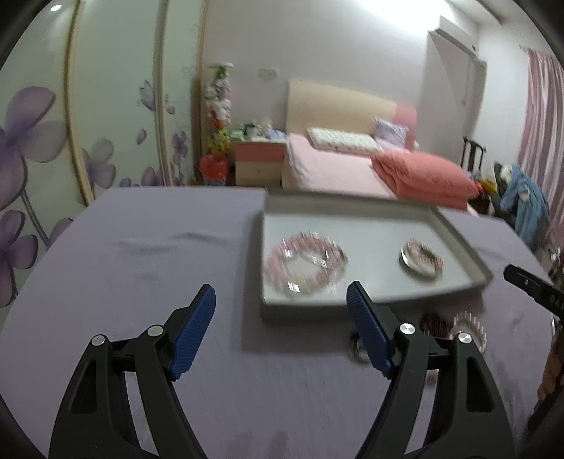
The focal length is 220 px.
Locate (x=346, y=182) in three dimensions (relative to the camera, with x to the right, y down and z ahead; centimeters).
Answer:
(38.9, -28.2, 123.8)

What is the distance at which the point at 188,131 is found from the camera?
1.70 metres

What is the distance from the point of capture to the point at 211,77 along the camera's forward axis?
5.237 ft

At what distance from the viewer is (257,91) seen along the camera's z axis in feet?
5.91

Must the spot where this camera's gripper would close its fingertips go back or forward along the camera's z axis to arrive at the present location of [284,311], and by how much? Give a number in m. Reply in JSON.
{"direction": "forward", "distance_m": 0.041}

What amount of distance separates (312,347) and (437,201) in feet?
4.61

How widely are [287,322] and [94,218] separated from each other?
37.4 cm

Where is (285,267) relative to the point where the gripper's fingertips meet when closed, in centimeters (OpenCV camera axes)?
(0.5, 0.6, 10.4)

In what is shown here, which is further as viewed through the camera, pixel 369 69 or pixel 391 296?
pixel 369 69

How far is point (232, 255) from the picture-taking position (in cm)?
25.6

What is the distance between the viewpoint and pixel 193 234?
0.28 meters

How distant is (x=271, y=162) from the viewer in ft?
6.22

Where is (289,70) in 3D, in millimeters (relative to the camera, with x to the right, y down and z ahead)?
(82, -1526, 1688)

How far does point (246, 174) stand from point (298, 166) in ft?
2.33

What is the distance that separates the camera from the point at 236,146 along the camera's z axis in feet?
5.92

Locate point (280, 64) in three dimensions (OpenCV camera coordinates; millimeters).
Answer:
(-10, -1577, 1648)

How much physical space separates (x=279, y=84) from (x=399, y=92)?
52.41 inches

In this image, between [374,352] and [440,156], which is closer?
[374,352]

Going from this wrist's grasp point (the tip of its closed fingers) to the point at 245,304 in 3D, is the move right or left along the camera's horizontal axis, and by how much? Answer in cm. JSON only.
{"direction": "left", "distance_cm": 3.5}

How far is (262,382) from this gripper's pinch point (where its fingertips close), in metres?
0.09

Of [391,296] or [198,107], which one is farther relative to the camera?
[198,107]

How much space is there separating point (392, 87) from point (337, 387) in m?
2.59

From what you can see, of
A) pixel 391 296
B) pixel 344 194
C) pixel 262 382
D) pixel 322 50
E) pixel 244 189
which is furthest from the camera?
pixel 322 50

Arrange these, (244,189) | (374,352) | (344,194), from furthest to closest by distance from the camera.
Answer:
1. (244,189)
2. (344,194)
3. (374,352)

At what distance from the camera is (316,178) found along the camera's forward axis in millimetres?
1228

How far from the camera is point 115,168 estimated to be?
0.79m

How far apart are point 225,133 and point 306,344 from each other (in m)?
2.03
